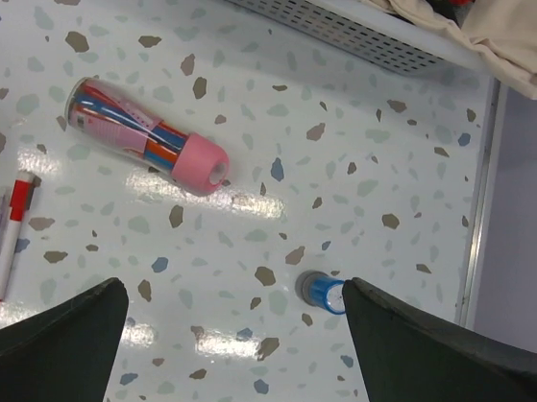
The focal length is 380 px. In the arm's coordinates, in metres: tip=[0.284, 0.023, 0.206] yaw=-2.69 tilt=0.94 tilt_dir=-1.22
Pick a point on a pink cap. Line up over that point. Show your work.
Pink cap: at (201, 168)
Spot straight below the gripper: (205, 267)
Offset right in the image ≈ -0.007 m
Offset up in the image ≈ 0.080 m
Image right, in the arm's axes = (cos(yaw), sin(yaw)) = (cos(-2.69), sin(-2.69)) = (-0.900, -0.436)
Image up, in the arm's axes = (-sin(yaw), cos(yaw)) = (0.436, -0.900)
Move = offset right * image right + offset up * image up = -0.007 * (-0.900, -0.436) + 0.080 * (0.436, -0.900) = (0.041, -0.069) m
Goal = tip + move = (0.284, 0.023) + (0.041, -0.069) = (0.325, -0.046) m
Distance to move = sqrt(0.041^2 + (-0.069)^2) = 0.080 m
Lined up before the move (within 0.02 m)? 0.080 >= 0.02, so no
